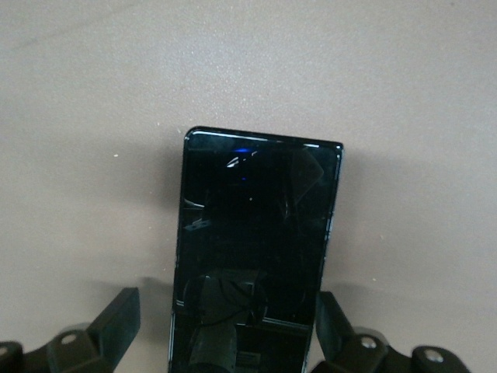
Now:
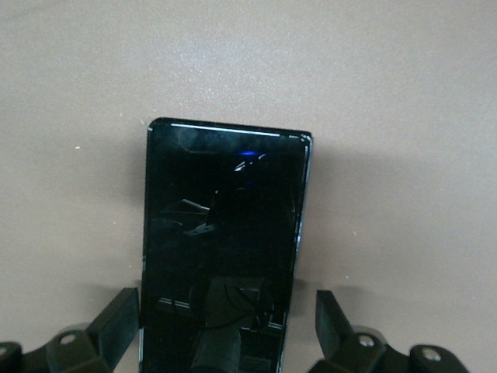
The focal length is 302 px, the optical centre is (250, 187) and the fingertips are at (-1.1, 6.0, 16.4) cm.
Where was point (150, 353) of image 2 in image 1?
[180, 353]
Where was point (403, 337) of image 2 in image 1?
[407, 336]
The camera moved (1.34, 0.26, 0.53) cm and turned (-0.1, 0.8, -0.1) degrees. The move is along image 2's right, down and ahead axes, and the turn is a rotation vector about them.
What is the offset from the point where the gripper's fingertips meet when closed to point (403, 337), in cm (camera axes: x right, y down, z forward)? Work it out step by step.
Match in image 1: (407, 336)
Lens distortion: small
With the camera's turn undone = (407, 336) rotated by (0.1, -0.8, 0.1) degrees = (401, 335)
Shift in x = 401 − 403 = -2 px, too small to triangulate
Depth ≈ 15.6 cm
Right of the camera ≈ 8.0 cm
Down from the camera ≈ 7.9 cm
Offset = (right, down, depth) − fingertips = (8.0, 7.9, 15.6) − (-1.1, 6.0, 16.4) = (9.1, 1.9, -0.8) cm
Would the fingertips close on that exact spot? no
